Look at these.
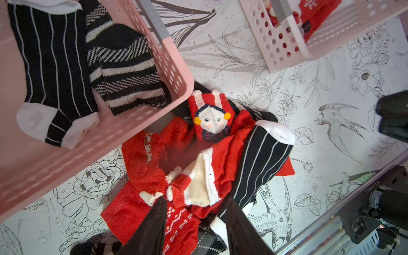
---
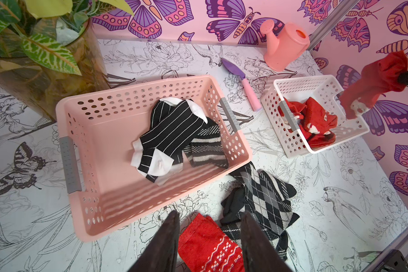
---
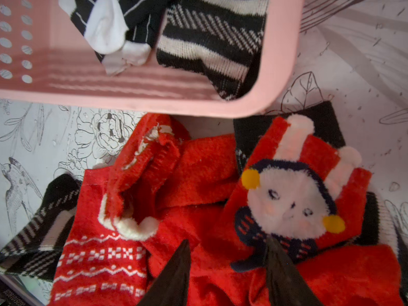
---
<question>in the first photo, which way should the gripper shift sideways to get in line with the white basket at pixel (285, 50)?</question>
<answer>right</answer>
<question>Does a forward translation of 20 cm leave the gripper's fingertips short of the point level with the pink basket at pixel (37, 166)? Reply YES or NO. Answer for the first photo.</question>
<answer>NO</answer>
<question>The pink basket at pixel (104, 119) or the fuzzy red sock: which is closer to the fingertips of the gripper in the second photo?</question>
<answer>pink basket</answer>
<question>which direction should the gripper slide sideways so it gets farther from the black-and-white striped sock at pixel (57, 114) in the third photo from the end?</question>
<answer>right</answer>
